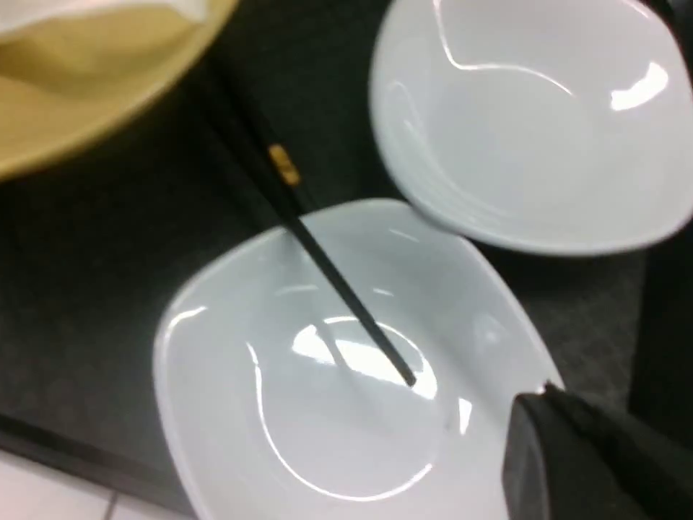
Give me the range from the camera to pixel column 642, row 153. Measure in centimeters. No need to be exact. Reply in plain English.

Looking through the camera, pixel column 642, row 153 is about 27 cm away.

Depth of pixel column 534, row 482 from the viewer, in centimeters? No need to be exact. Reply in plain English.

The distance between the camera and pixel column 534, row 482 comes out to 9 cm.

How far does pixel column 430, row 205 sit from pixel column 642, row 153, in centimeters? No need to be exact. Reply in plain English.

The 3D distance between pixel column 642, row 153 and pixel column 430, row 205 comes to 9 cm.

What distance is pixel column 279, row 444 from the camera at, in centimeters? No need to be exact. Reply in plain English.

In camera coordinates, pixel column 279, row 444 has a depth of 23 cm.

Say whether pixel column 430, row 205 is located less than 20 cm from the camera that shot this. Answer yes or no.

No.

